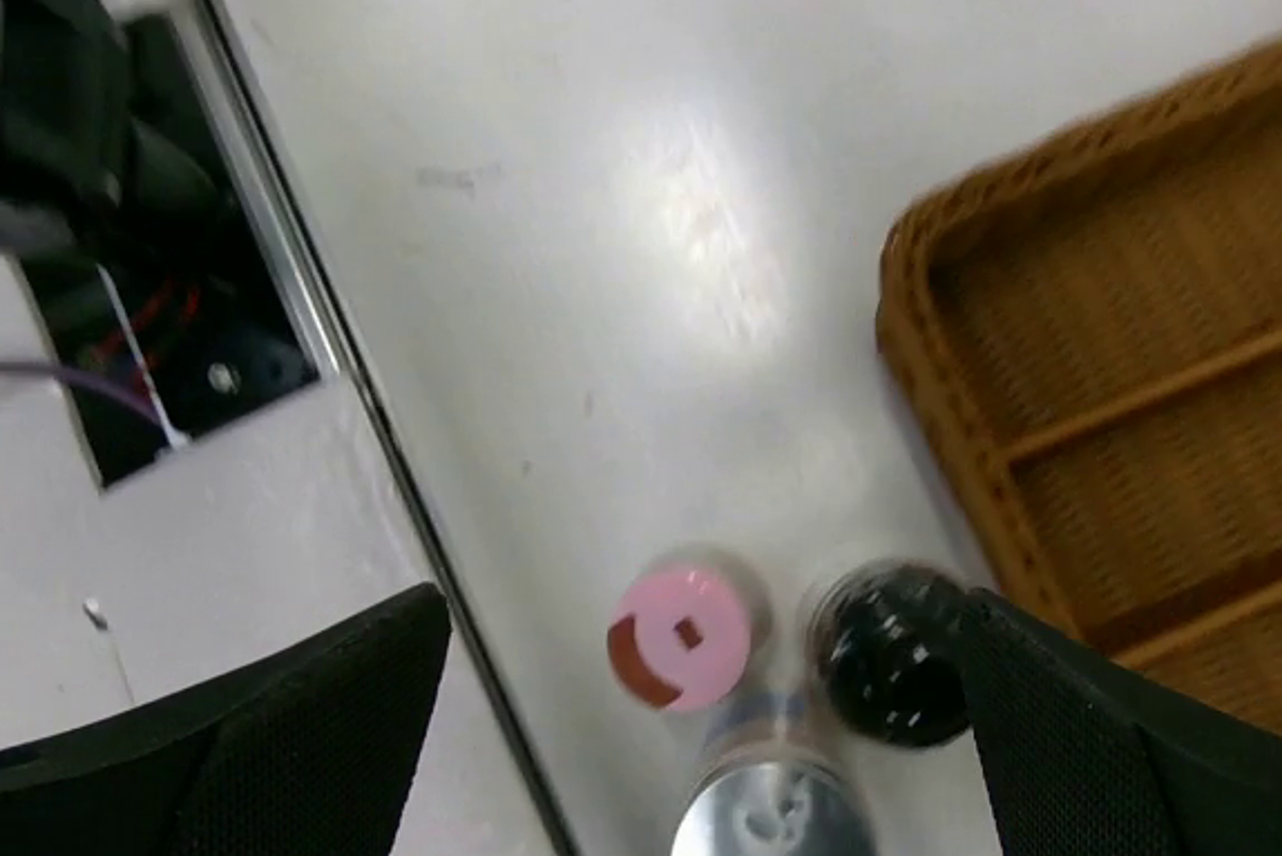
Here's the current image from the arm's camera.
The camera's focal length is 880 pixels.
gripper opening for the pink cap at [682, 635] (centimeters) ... 5
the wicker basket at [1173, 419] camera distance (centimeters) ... 37
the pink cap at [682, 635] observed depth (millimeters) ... 281
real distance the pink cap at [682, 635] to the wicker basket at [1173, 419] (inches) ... 9
